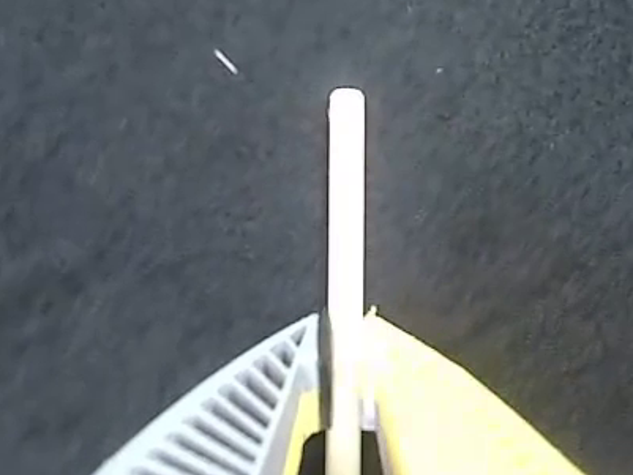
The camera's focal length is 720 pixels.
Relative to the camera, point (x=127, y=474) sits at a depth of 94 mm.
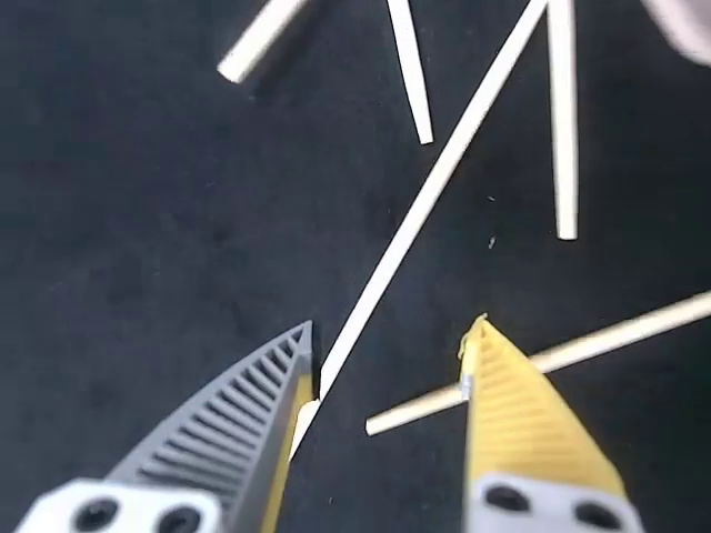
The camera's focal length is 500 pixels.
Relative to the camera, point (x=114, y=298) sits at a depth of 188 mm.
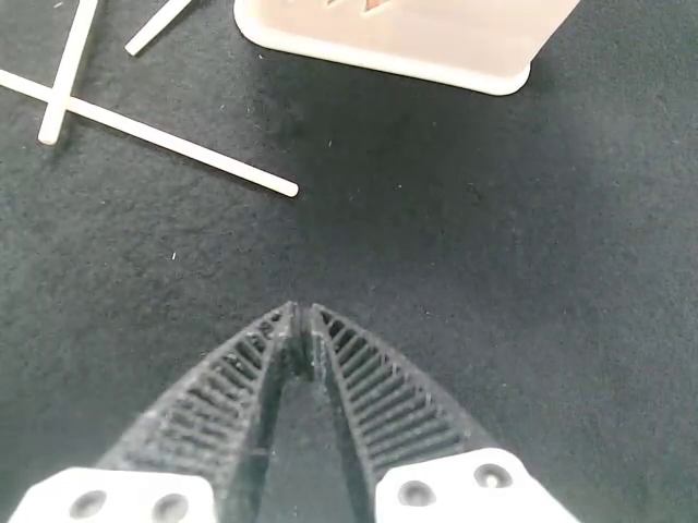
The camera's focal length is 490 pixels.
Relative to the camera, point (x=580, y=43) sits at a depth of 260 mm.
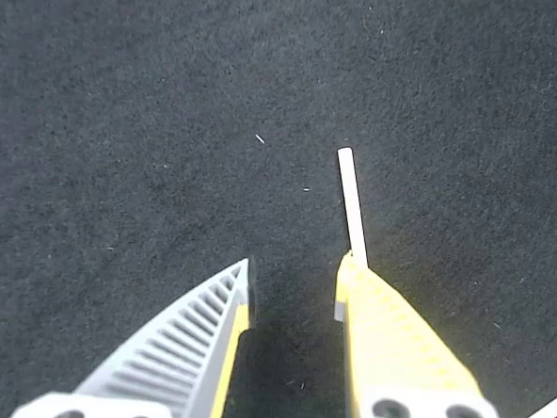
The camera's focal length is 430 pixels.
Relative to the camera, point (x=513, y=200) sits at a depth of 202 mm.
